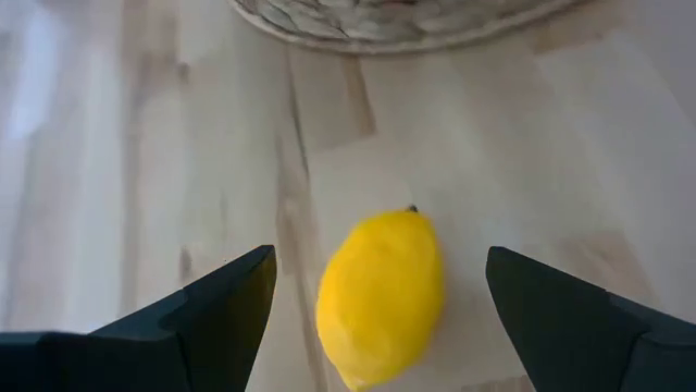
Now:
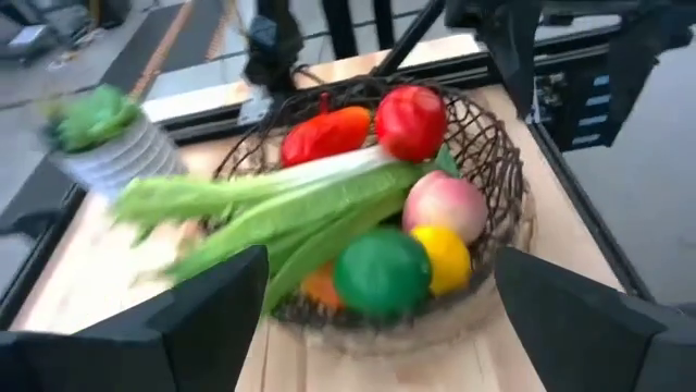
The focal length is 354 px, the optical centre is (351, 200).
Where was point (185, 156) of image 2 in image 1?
out of view
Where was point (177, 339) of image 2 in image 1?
on the gripper
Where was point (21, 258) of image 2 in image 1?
out of view
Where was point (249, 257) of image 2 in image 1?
on the gripper
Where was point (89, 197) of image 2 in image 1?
out of view
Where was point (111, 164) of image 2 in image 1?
out of view
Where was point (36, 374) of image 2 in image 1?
on the gripper
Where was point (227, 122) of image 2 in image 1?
out of view
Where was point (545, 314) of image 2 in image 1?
on the gripper
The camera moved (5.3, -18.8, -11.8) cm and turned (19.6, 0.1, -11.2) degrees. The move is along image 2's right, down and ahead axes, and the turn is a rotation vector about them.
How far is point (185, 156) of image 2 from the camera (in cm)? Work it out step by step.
Same point in image 1: out of view, so can't triangulate
Estimated depth: about 69.6 cm
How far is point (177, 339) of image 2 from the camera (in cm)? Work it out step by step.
Same point in image 1: it moves with the camera, so can't triangulate
Estimated depth: about 6.1 cm
